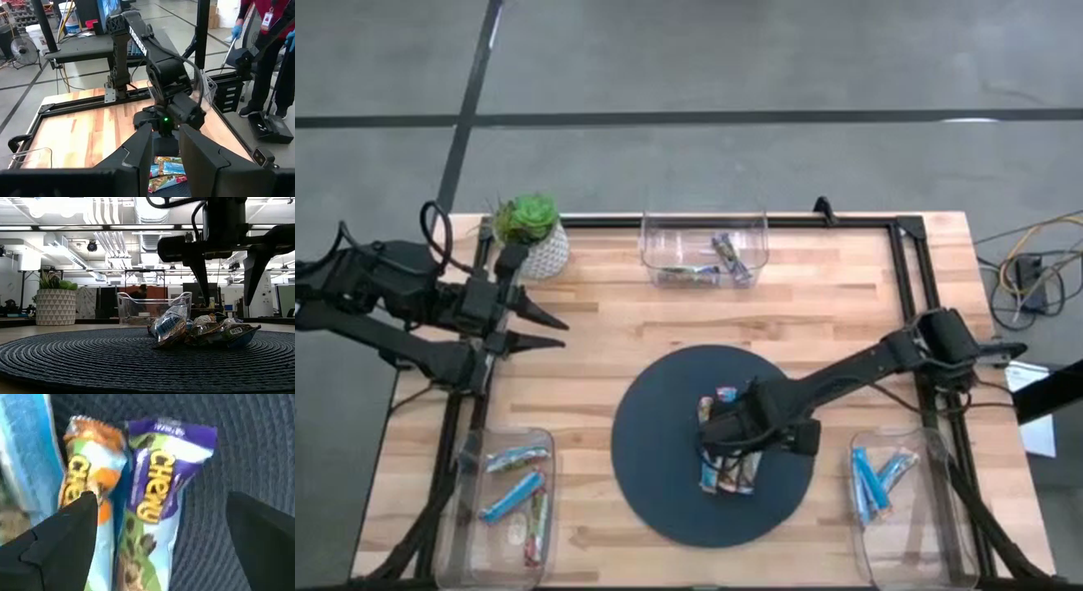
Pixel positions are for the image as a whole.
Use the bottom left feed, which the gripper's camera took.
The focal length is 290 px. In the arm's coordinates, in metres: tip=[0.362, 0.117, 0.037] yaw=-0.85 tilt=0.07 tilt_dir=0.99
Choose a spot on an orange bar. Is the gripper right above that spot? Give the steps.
Orange bar: pixel (92, 473)
Where the gripper would land: (166, 488)
Error right in the picture: about -0.031 m
Error up in the picture: about 0.009 m
Picture right, in the arm's axes = (cos(yaw), sin(yaw)) = (cos(-0.85), sin(-0.85)) = (0.660, -0.751)
Picture up, in the arm's axes = (-sin(yaw), cos(yaw)) = (0.751, 0.660)
Move = error right * picture right + error up * picture up = -0.031 * (0.660, -0.751) + 0.009 * (0.751, 0.660) = (-0.014, 0.029) m
Goal = tip + move = (0.362, 0.117) + (-0.014, 0.029) = (0.348, 0.146) m
Distance to move = sqrt((-0.014)^2 + 0.029^2) = 0.032 m
Lined up (within 0.02 m)? 0.032 >= 0.02, so no
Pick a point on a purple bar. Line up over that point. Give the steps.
Purple bar: pixel (159, 491)
Where the gripper would land: (166, 488)
Error right in the picture: about -0.003 m
Error up in the picture: about -0.002 m
Picture right, in the arm's axes = (cos(yaw), sin(yaw)) = (cos(-0.85), sin(-0.85)) = (0.660, -0.751)
Picture up, in the arm's axes = (-sin(yaw), cos(yaw)) = (0.751, 0.660)
Move = error right * picture right + error up * picture up = -0.003 * (0.660, -0.751) + (-0.002) * (0.751, 0.660) = (-0.003, 0.001) m
Goal = tip + move = (0.362, 0.117) + (-0.003, 0.001) = (0.359, 0.118) m
Distance to move = sqrt((-0.003)^2 + 0.001^2) = 0.003 m
Already lined up (within 0.02 m)? 0.003 < 0.02, so yes
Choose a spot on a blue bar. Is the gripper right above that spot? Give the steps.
Blue bar: pixel (9, 397)
Where the gripper would land: (166, 488)
Error right in the picture: about -0.064 m
Error up in the picture: about 0.039 m
Picture right, in the arm's axes = (cos(yaw), sin(yaw)) = (cos(-0.85), sin(-0.85)) = (0.660, -0.751)
Picture up, in the arm's axes = (-sin(yaw), cos(yaw)) = (0.751, 0.660)
Move = error right * picture right + error up * picture up = -0.064 * (0.660, -0.751) + 0.039 * (0.751, 0.660) = (-0.013, 0.074) m
Goal = tip + move = (0.362, 0.117) + (-0.013, 0.074) = (0.349, 0.191) m
Distance to move = sqrt((-0.013)^2 + 0.074^2) = 0.075 m
Lined up (within 0.02 m)? 0.075 >= 0.02, so no
